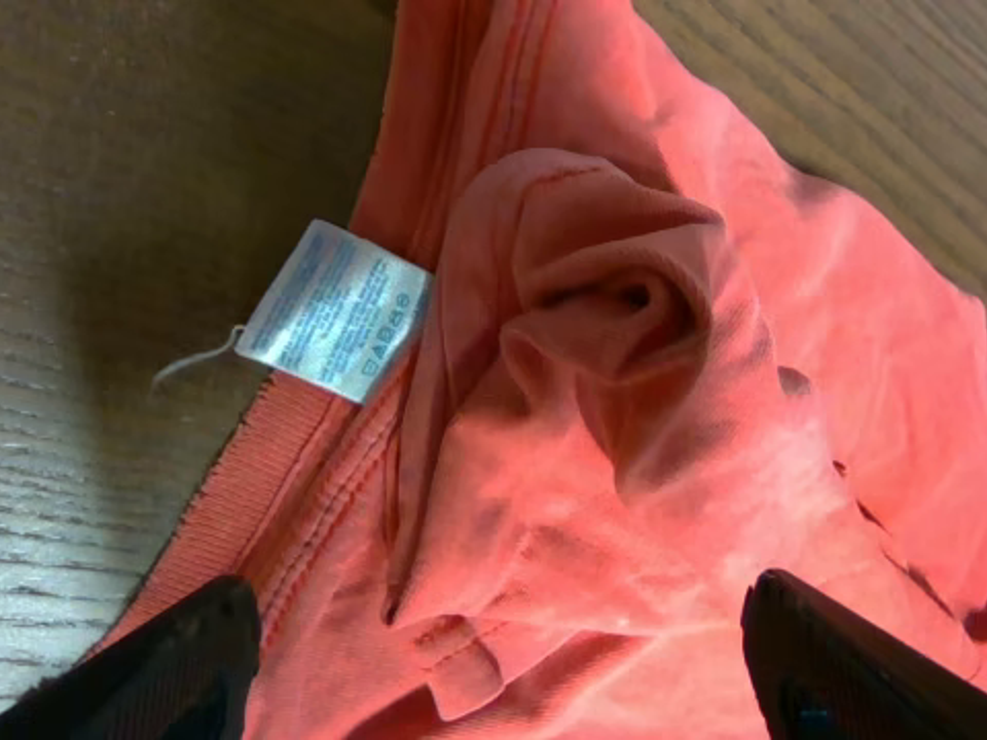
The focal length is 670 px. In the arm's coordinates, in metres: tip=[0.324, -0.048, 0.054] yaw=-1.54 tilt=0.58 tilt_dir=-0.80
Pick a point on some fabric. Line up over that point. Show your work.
Fabric: at (706, 399)
Spot straight below the gripper: (385, 509)
Error right in the image ≈ 0.057 m
Error up in the image ≈ 0.026 m
Image right, in the arm's axes = (cos(yaw), sin(yaw)) = (cos(-1.54), sin(-1.54)) = (0.031, -1.000)
Image up, in the arm's axes = (-sin(yaw), cos(yaw)) = (1.000, 0.031)
Move = error right * image right + error up * image up = 0.057 * (0.031, -1.000) + 0.026 * (1.000, 0.031) = (0.028, -0.056) m
Target = tip + move = (0.324, -0.048) + (0.028, -0.056) = (0.352, -0.104) m
Length of the move = sqrt(0.028^2 + (-0.056)^2) = 0.063 m
Lined up already (within 0.02 m)? 0.063 >= 0.02, so no
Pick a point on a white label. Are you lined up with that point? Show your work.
White label: at (340, 311)
Spot straight below the gripper: (385, 509)
Error right in the image ≈ -0.010 m
Error up in the image ≈ 0.043 m
Image right, in the arm's axes = (cos(yaw), sin(yaw)) = (cos(-1.54), sin(-1.54)) = (0.031, -1.000)
Image up, in the arm's axes = (-sin(yaw), cos(yaw)) = (1.000, 0.031)
Move = error right * image right + error up * image up = -0.010 * (0.031, -1.000) + 0.043 * (1.000, 0.031) = (0.043, 0.011) m
Target = tip + move = (0.324, -0.048) + (0.043, 0.011) = (0.367, -0.037) m
Length of the move = sqrt(0.043^2 + 0.011^2) = 0.044 m
Lined up (within 0.02 m)? 0.044 >= 0.02, so no
